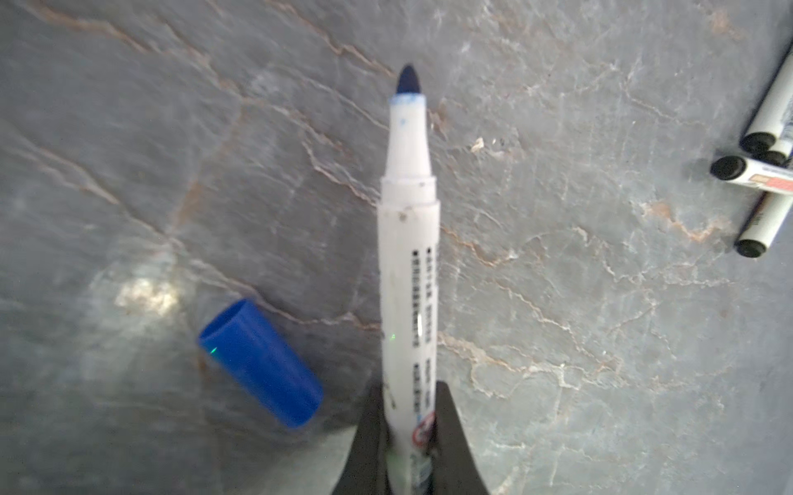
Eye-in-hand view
Which of the image's two halves, right or left, should you print if you want the blue cap seen at (240,339) in the print?
A: left
B: right
-> A
If x-coordinates increased from the right edge toward the left edge, would the blue cap seen at (240,339) have a lower x-coordinate than the black cap seen at (728,167)?
A: no
B: yes
-> A
